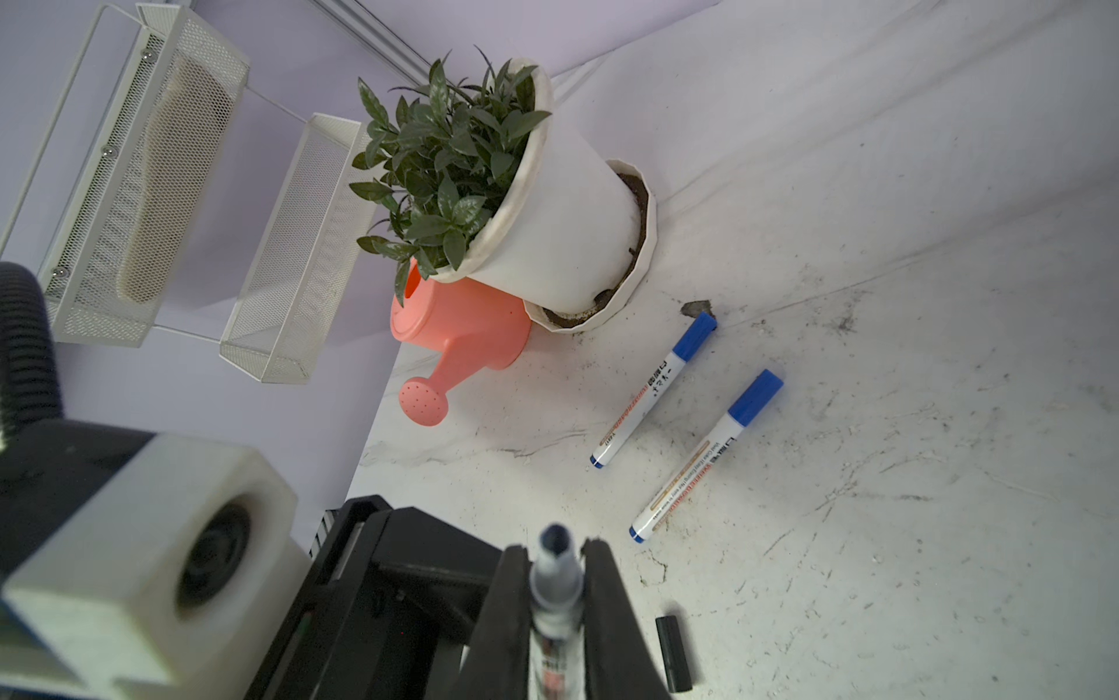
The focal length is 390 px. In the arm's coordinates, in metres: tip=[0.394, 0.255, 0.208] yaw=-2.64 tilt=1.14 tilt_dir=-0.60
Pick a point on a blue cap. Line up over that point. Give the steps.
Blue cap: at (705, 322)
Spot straight below the gripper: (790, 566)
Error right in the picture ≈ -0.014 m
Error up in the picture ≈ 0.140 m
Picture right, in the arm's axes = (cos(yaw), sin(yaw)) = (cos(-2.64), sin(-2.64)) = (-0.877, -0.481)
Picture up, in the arm's axes = (-sin(yaw), cos(yaw)) = (0.481, -0.877)
Move = error right * picture right + error up * picture up = -0.014 * (-0.877, -0.481) + 0.140 * (0.481, -0.877) = (0.080, -0.116) m
New position = tip + move = (0.394, 0.255) + (0.080, -0.116) = (0.474, 0.139) m
Distance to move = sqrt(0.080^2 + (-0.116)^2) = 0.141 m
Already lined up (within 0.02 m)? 0.141 >= 0.02, so no
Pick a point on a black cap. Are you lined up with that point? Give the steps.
Black cap: at (678, 676)
Spot straight below the gripper: (790, 566)
Error right in the picture ≈ -0.071 m
Error up in the picture ≈ -0.053 m
Picture right, in the arm's axes = (cos(yaw), sin(yaw)) = (cos(-2.64), sin(-2.64)) = (-0.877, -0.481)
Picture up, in the arm's axes = (-sin(yaw), cos(yaw)) = (0.481, -0.877)
Move = error right * picture right + error up * picture up = -0.071 * (-0.877, -0.481) + (-0.053) * (0.481, -0.877) = (0.037, 0.081) m
New position = tip + move = (0.394, 0.255) + (0.037, 0.081) = (0.431, 0.336) m
Distance to move = sqrt(0.037^2 + 0.081^2) = 0.089 m
Lined up (within 0.02 m)? 0.089 >= 0.02, so no
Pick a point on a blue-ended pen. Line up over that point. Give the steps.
Blue-ended pen: at (654, 387)
Spot straight below the gripper: (790, 566)
Error right in the picture ≈ -0.059 m
Error up in the picture ≈ 0.107 m
Picture right, in the arm's axes = (cos(yaw), sin(yaw)) = (cos(-2.64), sin(-2.64)) = (-0.877, -0.481)
Picture up, in the arm's axes = (-sin(yaw), cos(yaw)) = (0.481, -0.877)
Move = error right * picture right + error up * picture up = -0.059 * (-0.877, -0.481) + 0.107 * (0.481, -0.877) = (0.103, -0.065) m
New position = tip + move = (0.394, 0.255) + (0.103, -0.065) = (0.497, 0.190) m
Distance to move = sqrt(0.103^2 + (-0.065)^2) = 0.122 m
Already lined up (within 0.02 m)? 0.122 >= 0.02, so no
